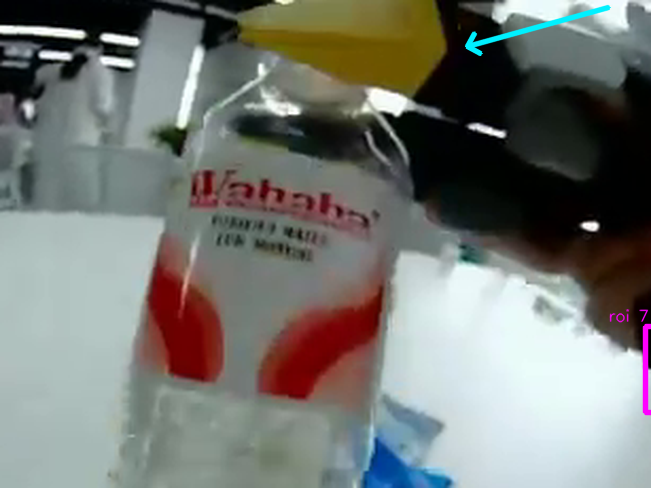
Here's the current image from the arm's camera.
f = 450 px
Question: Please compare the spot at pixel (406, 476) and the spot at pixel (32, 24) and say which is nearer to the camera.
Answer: spot at pixel (406, 476)

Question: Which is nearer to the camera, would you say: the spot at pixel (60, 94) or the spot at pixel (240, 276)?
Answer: spot at pixel (240, 276)

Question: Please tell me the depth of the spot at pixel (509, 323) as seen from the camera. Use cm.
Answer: 105.8

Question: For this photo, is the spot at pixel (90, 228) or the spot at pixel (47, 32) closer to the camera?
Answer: spot at pixel (90, 228)

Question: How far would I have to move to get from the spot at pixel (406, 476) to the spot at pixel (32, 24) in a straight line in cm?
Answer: 609.2

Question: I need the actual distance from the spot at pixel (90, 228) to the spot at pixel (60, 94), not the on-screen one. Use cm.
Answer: 197.2

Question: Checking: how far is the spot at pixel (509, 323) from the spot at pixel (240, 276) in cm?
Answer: 110.4

